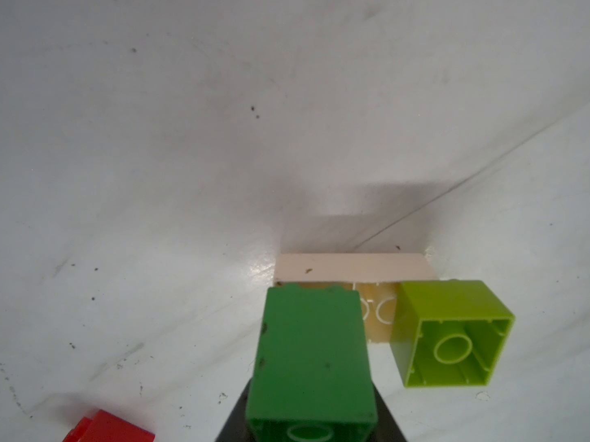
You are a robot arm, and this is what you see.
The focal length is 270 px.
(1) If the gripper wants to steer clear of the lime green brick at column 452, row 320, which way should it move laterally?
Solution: left
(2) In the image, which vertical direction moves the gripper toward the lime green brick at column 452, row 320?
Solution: up
